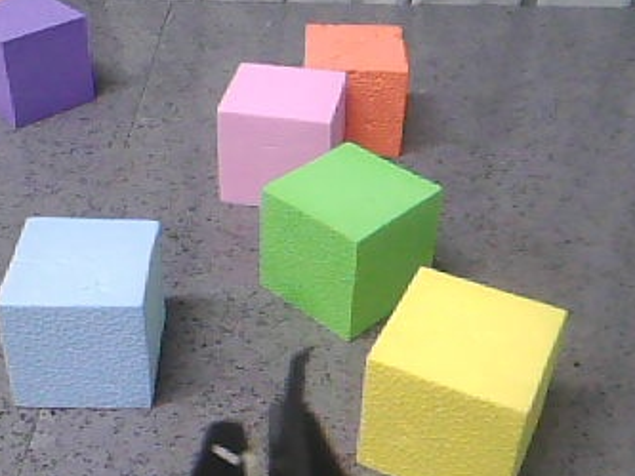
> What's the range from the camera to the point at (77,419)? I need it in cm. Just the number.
39.6
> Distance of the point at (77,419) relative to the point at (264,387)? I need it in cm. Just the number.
8.2
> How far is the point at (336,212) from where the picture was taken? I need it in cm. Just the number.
42.3
